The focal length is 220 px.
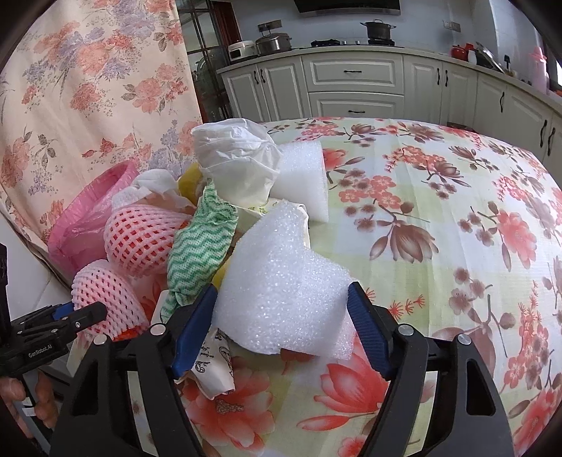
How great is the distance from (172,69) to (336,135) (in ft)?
1.883

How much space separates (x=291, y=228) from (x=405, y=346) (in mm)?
83

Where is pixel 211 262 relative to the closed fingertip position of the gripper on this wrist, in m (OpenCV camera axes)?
(-0.050, -0.016, 0.013)

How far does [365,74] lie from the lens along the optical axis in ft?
3.768

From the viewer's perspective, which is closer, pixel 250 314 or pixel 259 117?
pixel 250 314

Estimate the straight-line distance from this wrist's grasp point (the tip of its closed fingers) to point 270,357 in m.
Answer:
0.056

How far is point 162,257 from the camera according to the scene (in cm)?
16.1

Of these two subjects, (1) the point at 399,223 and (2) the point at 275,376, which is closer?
(2) the point at 275,376

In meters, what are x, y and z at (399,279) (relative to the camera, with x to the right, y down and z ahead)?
(0.095, 0.038, 0.155)

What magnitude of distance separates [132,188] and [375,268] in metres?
0.243

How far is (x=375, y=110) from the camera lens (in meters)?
1.327

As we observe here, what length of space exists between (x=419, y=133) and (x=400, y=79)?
1.283 m

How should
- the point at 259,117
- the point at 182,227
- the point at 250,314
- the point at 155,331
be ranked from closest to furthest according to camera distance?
the point at 155,331 < the point at 250,314 < the point at 182,227 < the point at 259,117

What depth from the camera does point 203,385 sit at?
0.348 ft

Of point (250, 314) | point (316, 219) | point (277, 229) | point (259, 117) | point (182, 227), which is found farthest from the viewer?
point (259, 117)

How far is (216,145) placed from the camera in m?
0.151

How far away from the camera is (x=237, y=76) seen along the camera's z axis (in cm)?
149.2

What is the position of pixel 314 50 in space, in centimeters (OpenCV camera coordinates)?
(23.1, -130.1, 113.3)

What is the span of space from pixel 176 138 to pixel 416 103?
5.057ft

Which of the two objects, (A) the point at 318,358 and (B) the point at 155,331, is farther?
(A) the point at 318,358

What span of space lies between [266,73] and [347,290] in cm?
184.7

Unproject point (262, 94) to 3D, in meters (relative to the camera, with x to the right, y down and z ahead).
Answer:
(-0.171, -1.171, 1.575)

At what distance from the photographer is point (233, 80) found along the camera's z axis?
1.536m

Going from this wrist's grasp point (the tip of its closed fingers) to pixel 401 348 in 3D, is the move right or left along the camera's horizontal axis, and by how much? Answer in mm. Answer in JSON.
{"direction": "right", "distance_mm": 43}

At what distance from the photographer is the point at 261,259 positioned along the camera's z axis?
0.109 m

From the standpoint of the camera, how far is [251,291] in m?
0.101

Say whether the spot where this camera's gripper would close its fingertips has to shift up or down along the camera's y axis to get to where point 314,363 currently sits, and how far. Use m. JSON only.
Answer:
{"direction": "down", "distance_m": 0.054}
